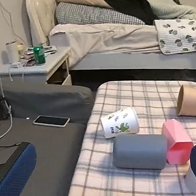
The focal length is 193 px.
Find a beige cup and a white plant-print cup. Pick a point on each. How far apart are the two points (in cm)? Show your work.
Beige cup: at (194, 101), depth: about 48.7 cm
White plant-print cup: at (120, 123), depth: about 43.9 cm
Difference in the image plane: about 21.0 cm
Depth difference = 48.7 - 43.9 = 4.8 cm
Distance = sqrt(difference in the image plane^2 + depth difference^2) = sqrt(21.0^2 + 4.8^2) = 21.5 cm
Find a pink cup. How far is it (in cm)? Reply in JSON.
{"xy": [177, 140], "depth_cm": 35.6}
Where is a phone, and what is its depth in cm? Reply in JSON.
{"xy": [51, 120], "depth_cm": 85.9}
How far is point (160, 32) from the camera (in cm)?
143.6
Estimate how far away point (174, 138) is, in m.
0.368
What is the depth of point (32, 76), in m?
1.047
